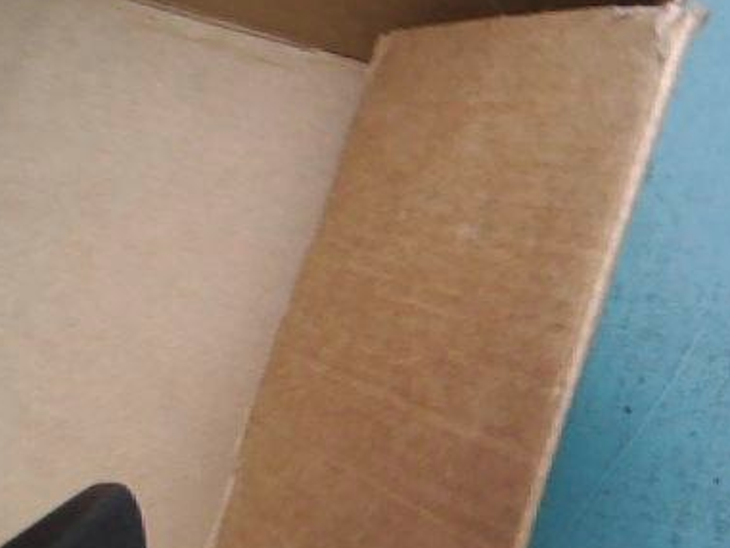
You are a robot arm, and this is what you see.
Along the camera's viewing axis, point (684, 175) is 27 cm out.
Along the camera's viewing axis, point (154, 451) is 29 cm out.
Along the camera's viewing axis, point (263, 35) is 29 cm out.
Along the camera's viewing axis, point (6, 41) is 31 cm out.
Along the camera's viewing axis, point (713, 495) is 26 cm out.
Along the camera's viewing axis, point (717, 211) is 27 cm out.
